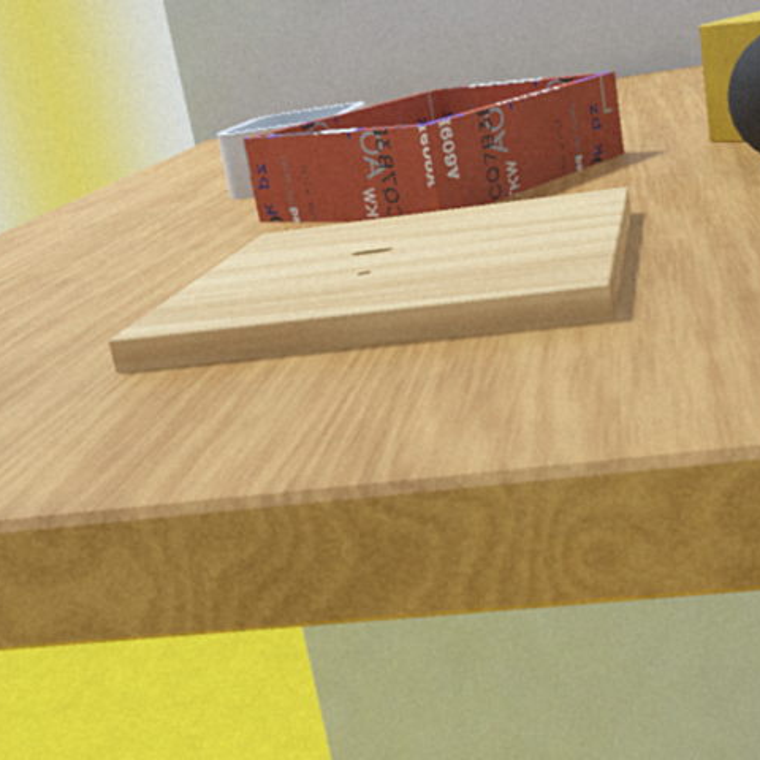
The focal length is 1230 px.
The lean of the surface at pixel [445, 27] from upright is 0 deg.
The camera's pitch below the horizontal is 17 deg.
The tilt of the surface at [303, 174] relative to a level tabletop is 90 deg.
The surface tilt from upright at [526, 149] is 0 deg.
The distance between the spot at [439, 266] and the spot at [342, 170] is 6.5 inches.
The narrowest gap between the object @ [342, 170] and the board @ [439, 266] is 1.1 inches.
